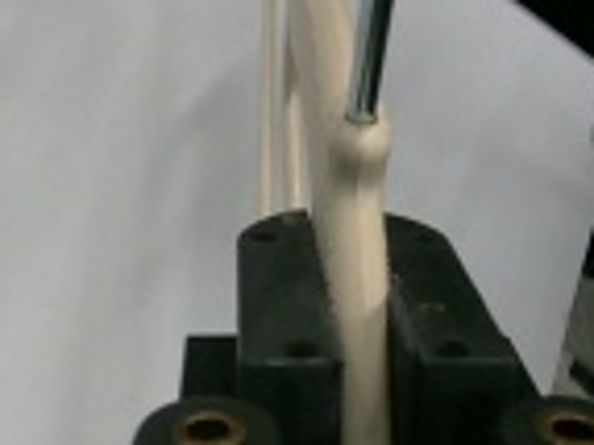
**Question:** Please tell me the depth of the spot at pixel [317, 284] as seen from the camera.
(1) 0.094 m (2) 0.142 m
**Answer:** (1)

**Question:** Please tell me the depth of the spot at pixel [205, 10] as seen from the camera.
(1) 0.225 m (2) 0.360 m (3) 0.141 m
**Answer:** (2)

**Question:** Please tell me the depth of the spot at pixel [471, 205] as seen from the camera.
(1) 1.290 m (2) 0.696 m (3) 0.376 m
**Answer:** (3)

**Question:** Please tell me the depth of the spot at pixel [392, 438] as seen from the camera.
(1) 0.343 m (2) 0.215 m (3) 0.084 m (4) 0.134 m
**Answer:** (3)

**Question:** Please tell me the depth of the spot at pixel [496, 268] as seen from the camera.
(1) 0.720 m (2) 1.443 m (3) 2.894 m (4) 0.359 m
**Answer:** (4)

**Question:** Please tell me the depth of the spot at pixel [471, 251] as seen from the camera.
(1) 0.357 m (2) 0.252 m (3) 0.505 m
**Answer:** (1)

